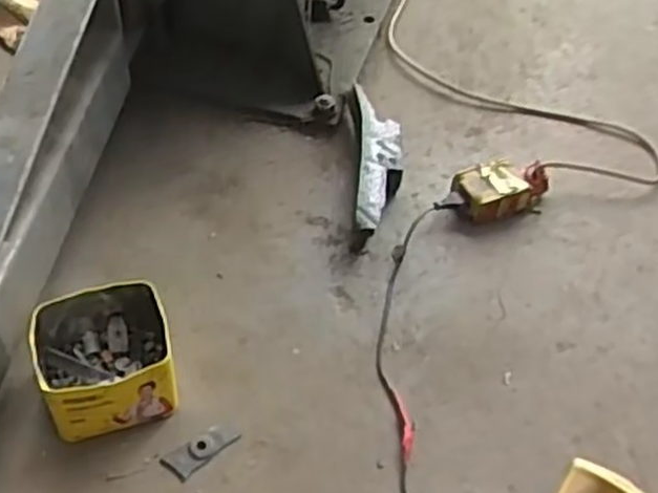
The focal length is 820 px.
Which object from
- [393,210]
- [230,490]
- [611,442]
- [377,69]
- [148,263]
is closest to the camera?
[230,490]

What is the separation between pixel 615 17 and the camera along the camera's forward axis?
1.560 meters

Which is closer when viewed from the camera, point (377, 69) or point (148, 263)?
point (148, 263)

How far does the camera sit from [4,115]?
92.2cm

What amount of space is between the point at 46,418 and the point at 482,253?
56.7cm

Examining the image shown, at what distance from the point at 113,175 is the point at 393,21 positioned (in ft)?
1.926

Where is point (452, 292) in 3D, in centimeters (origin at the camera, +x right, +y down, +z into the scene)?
(15.2, 5.6, 101.1)

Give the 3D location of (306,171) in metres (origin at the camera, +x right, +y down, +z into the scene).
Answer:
(-0.031, -0.105, 1.138)

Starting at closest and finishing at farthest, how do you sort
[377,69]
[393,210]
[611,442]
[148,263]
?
[611,442], [148,263], [393,210], [377,69]

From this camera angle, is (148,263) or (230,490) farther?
(148,263)

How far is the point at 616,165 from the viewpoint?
1192 millimetres

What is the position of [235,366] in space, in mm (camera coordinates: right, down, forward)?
(-105, 135, 911)

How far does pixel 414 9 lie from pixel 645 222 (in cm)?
56.4

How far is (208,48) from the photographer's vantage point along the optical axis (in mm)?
1203

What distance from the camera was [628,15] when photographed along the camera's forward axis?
153.8 cm

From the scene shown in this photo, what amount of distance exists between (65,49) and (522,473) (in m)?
0.716

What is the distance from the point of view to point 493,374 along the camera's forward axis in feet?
3.074

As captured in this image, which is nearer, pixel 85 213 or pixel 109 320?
pixel 109 320

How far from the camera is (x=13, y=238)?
2.780 ft

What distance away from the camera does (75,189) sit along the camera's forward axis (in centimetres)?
98.7

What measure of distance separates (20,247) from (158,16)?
0.489 meters

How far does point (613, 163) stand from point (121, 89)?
709 mm

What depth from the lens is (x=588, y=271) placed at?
1060 mm
